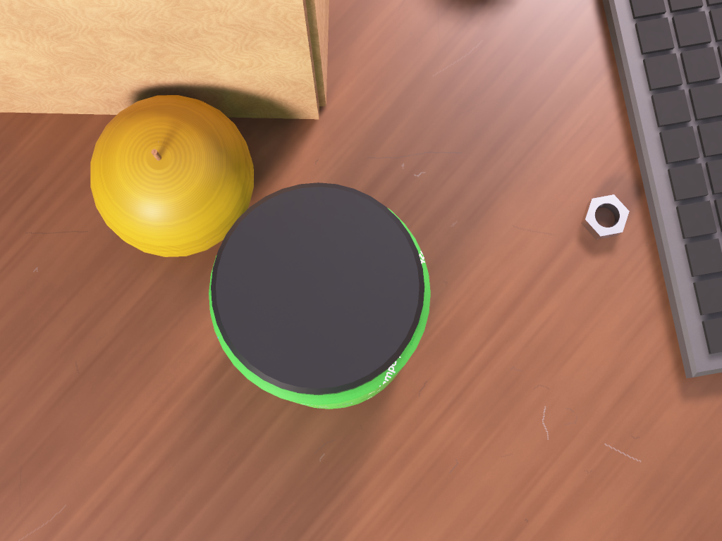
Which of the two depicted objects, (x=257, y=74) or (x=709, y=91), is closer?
(x=257, y=74)

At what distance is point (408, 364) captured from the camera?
0.512 meters

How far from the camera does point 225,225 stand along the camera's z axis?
18.81 inches

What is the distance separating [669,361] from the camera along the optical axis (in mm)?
512

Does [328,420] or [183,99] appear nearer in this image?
[183,99]

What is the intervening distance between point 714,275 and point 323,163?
200mm

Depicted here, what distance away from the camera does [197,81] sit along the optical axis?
1.557 ft

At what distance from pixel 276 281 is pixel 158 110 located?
0.452 ft

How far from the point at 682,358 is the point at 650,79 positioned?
0.454 ft

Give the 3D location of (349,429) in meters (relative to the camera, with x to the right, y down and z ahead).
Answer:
(-0.006, 0.078, 0.507)

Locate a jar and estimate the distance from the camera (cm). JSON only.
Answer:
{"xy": [319, 295], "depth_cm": 36.6}

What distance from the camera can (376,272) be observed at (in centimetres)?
36.7

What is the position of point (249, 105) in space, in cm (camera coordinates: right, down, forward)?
(-5.5, -8.1, 50.9)

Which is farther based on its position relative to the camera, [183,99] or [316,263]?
[183,99]

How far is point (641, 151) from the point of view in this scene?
1.696ft

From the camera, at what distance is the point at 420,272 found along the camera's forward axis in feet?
1.208

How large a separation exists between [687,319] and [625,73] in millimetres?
126

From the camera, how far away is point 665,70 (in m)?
0.516
